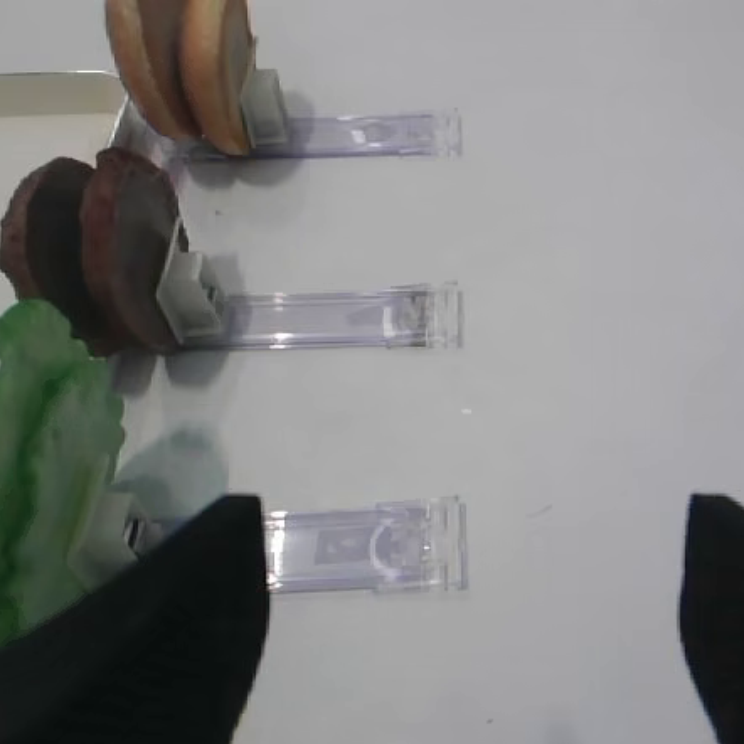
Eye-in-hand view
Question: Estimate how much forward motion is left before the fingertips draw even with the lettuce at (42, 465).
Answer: 10.5 centimetres.

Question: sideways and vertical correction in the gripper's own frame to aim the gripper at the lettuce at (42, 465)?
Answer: 12.1 centimetres to the left, then 4.1 centimetres down.

